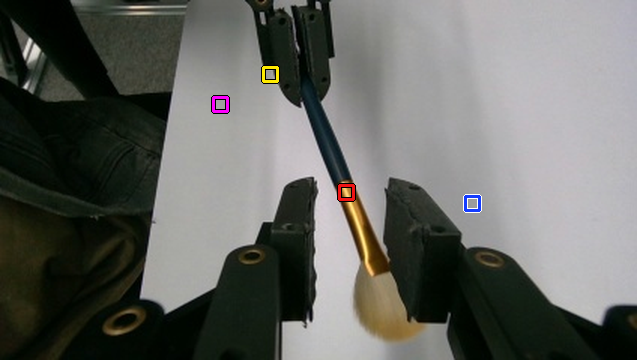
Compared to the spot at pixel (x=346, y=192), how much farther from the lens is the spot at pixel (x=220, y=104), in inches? 5.8 inches
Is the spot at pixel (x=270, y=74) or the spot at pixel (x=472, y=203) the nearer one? The spot at pixel (x=472, y=203)
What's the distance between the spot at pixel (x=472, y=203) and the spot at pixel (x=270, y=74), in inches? 7.1 inches
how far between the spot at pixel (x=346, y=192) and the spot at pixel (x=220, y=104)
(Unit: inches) 7.2 inches
